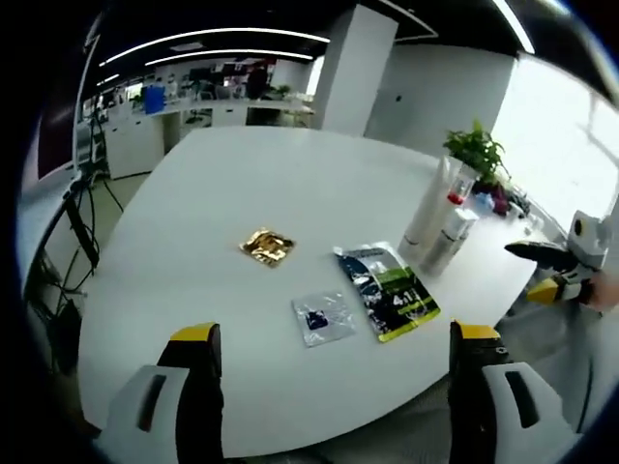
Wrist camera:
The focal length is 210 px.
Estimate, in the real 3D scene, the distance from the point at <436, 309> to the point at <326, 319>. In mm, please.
169
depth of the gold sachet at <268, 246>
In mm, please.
297
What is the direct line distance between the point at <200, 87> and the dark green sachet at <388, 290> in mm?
4911
